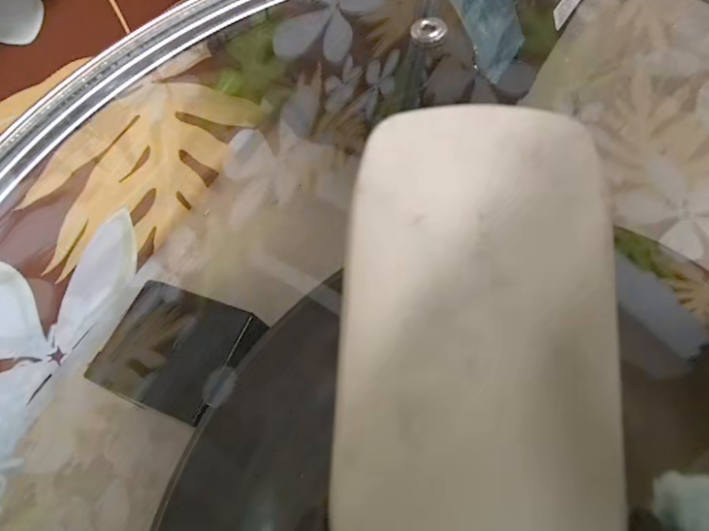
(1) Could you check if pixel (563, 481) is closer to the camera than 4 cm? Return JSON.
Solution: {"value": false}
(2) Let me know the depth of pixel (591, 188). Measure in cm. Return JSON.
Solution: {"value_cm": 9.2}
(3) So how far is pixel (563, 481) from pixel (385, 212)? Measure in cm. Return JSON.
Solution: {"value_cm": 4.2}
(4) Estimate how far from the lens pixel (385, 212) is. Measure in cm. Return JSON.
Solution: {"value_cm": 9.6}
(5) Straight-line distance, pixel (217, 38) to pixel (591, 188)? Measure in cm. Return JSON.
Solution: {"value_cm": 14.2}
